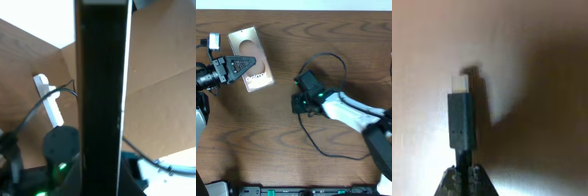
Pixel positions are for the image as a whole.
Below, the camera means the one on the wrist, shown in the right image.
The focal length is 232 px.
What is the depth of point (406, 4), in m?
0.105
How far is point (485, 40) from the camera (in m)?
0.095
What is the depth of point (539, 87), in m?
0.091
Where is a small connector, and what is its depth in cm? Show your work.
Location: (460, 116)
Edges: (458, 76), (463, 151)
Size in the image = √((463 - 458)² + (151 - 76)²) = 75 px
Real size ≈ 3.1 cm
Distance = focal length × real size / size in the image = 232 × 3.1 / 75 = 9.6 cm
